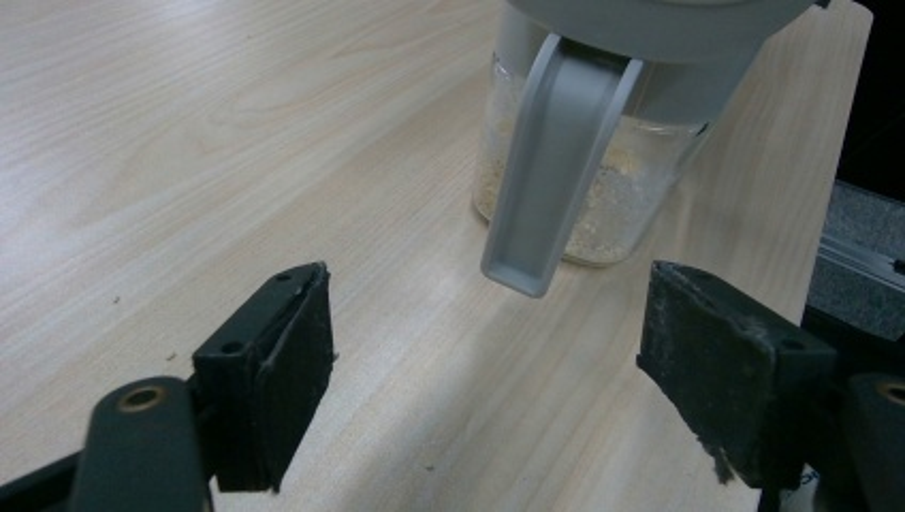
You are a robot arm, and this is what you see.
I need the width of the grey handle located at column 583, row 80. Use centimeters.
2.2 centimeters.
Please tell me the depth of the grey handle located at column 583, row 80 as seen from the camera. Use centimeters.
10.6 centimeters.
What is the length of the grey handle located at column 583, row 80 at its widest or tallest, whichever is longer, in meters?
0.068 meters.
